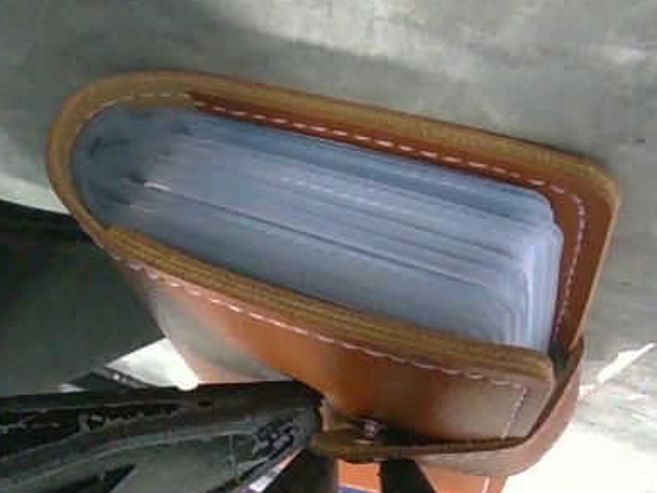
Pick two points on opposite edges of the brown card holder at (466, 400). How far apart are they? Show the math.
True size ≈ 7.2 cm
Edge pixels: (91, 235), (581, 346)
Apparent size = √((581 − 91)² + (346 − 235)²) = 502 px
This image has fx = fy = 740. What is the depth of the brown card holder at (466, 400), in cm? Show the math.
Distance = focal length × true size ÷ apparent size = 740 × 7.2 ÷ 502 = 10.6 cm
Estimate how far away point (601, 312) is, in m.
0.116
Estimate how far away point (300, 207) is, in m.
0.092
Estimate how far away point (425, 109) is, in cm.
8.4
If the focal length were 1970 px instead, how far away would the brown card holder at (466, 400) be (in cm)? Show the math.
Distance = focal length × true size ÷ apparent size = 1970 × 7.2 ÷ 502 = 28.3 cm
